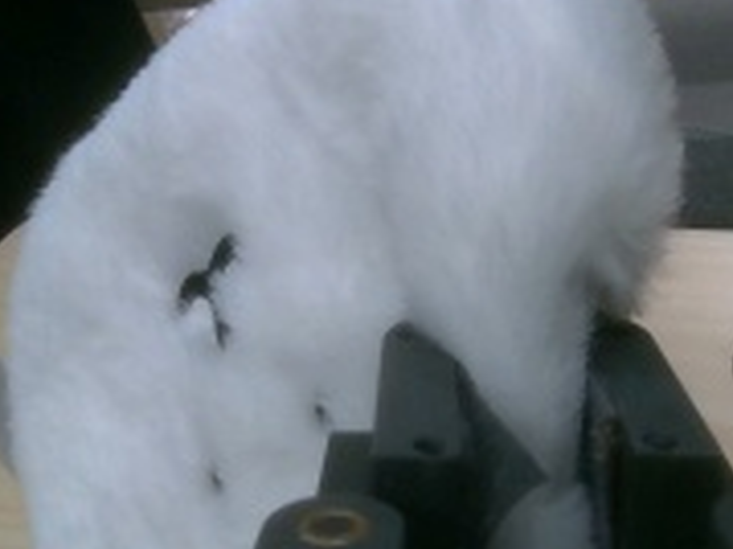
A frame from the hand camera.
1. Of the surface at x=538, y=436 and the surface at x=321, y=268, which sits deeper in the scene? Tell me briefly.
The surface at x=321, y=268, it's more distant.
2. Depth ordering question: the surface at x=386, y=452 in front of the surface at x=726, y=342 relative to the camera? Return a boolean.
true
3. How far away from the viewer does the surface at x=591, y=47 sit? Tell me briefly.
The depth is 8.8 centimeters.
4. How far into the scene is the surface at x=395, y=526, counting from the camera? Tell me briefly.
Depth: 6.8 centimeters.
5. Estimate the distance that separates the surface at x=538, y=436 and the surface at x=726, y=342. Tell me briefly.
~31.2 centimeters
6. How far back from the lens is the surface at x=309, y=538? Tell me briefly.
6.8 centimeters from the camera.
